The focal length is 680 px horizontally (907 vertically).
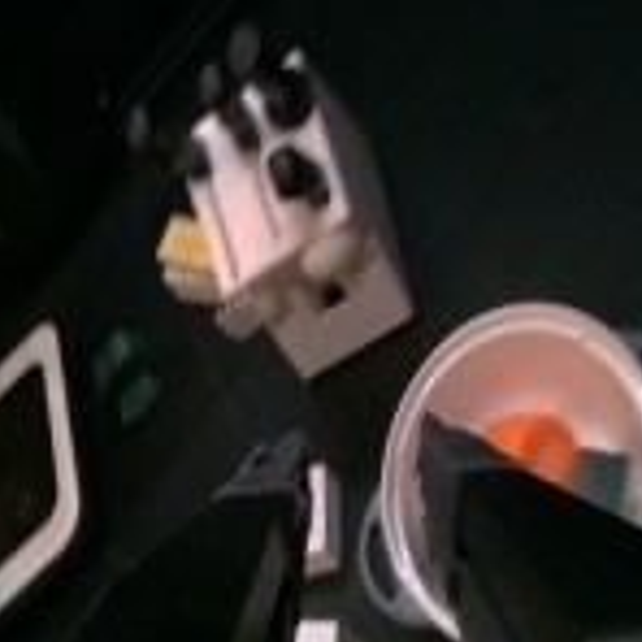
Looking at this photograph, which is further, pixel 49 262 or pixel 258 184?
pixel 49 262

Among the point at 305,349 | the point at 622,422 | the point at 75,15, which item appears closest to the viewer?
the point at 622,422

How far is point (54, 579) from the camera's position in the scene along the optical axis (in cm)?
45.8

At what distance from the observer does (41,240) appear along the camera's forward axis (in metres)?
0.608

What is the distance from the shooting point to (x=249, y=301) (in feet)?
1.104

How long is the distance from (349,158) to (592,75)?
0.173 m

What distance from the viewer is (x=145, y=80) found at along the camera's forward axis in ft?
2.173

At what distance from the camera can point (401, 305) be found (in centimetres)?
38.8

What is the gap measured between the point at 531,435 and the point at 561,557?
0.228 m

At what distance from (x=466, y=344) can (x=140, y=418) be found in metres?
0.265

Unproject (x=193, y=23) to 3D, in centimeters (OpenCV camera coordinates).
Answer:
(-12.1, -21.0, 65.9)

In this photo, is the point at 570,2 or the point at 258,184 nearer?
the point at 258,184

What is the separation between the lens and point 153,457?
46.2 cm

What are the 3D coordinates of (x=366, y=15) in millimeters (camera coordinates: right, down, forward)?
(37, -184, 560)

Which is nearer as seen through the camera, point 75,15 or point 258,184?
point 258,184

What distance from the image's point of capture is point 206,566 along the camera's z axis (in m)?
0.091

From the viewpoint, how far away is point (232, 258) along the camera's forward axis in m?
0.325

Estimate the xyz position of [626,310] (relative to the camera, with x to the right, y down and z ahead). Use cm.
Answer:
(15.5, -0.4, 34.3)

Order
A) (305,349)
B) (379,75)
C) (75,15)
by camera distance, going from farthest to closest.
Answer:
(75,15), (379,75), (305,349)

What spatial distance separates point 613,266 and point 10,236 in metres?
0.486

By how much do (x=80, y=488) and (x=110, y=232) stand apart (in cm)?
22.3

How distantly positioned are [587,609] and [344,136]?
0.310 metres

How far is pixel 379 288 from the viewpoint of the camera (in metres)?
0.374
